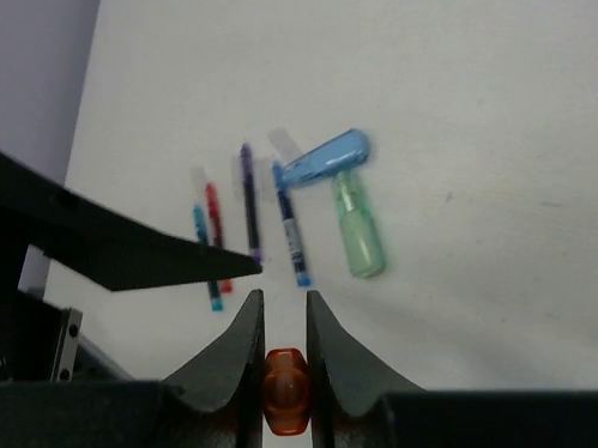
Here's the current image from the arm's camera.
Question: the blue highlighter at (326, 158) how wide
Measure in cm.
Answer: 2.6 centimetres.

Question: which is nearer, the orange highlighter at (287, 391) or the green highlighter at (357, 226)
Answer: The orange highlighter.

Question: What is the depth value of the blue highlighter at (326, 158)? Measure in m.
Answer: 0.370 metres.

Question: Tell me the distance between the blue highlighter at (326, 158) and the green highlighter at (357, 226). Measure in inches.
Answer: 2.5 inches.

